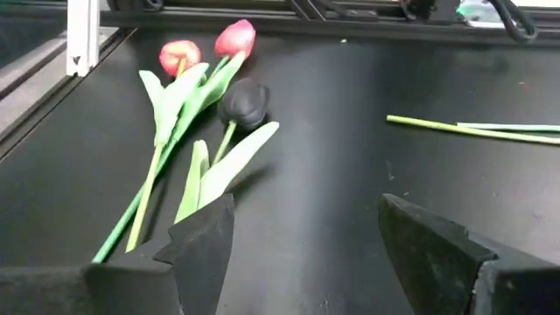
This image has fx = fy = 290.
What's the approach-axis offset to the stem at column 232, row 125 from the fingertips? 9.2 cm ahead.
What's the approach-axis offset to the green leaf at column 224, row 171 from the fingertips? 4.9 cm ahead.
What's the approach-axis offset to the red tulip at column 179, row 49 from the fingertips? 14.1 cm ahead.
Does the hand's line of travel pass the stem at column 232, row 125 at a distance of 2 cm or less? no
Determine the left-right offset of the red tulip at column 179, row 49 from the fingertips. 9.4 cm to the left, roughly.
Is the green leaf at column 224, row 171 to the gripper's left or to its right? Left, as far as I can tell.
